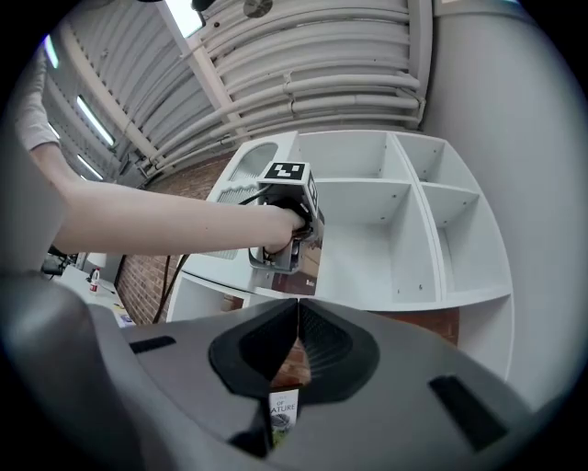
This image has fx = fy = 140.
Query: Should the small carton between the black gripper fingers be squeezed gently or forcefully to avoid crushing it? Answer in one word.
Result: Gently
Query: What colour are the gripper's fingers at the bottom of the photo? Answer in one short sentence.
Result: The gripper's fingers are black.
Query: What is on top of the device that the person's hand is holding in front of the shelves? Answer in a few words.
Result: A black-and-white square marker
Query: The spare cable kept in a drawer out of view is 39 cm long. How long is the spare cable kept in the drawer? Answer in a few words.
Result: 39 cm
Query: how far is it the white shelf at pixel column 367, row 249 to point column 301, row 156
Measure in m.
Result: 0.504
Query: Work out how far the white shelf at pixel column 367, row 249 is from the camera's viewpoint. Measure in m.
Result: 0.498
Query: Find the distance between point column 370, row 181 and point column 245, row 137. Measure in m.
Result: 1.397
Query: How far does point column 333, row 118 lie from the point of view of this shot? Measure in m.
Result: 0.908
